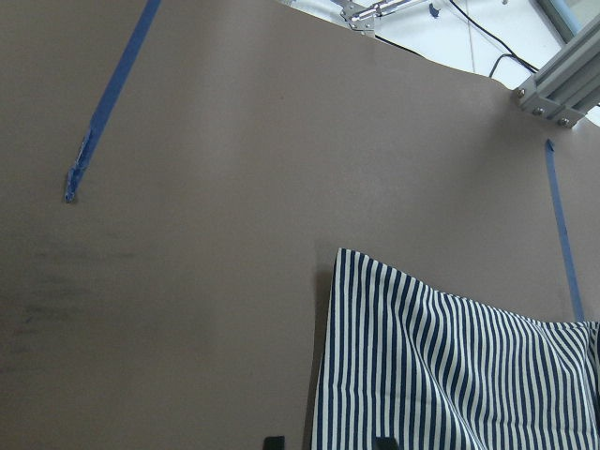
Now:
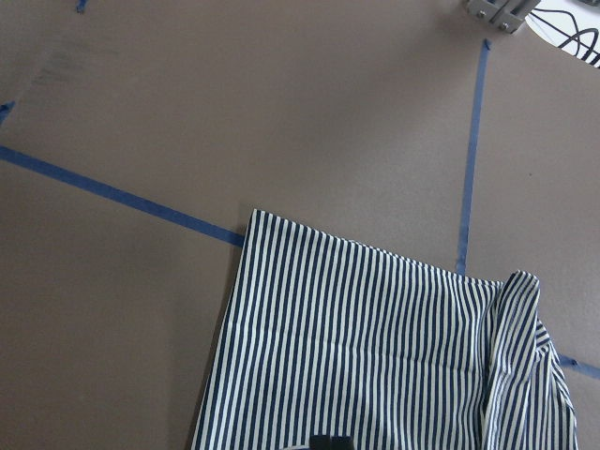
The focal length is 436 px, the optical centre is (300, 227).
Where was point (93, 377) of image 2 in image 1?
out of view
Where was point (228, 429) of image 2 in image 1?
out of view
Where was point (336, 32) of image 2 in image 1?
[392, 163]
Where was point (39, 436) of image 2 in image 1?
out of view
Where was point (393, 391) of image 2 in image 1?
out of view
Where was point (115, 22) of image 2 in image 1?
[122, 208]
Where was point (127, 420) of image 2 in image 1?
out of view
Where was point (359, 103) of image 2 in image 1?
[441, 256]
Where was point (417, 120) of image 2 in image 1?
[509, 263]
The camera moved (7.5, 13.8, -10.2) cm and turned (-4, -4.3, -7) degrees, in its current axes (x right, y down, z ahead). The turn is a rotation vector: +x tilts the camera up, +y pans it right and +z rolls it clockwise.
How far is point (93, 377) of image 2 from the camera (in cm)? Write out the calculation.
Same point in image 1: out of view, so can't triangulate
Depth ≈ 29.0 cm
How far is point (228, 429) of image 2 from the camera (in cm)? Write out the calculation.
Same point in image 1: out of view, so can't triangulate
Depth ≈ 30.1 cm
